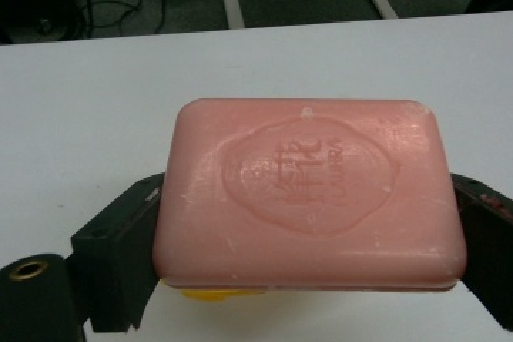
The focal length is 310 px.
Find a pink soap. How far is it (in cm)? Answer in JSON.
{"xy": [308, 204], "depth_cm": 7.6}
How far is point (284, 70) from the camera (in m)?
0.305
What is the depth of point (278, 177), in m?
0.078
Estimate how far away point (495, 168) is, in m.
0.270
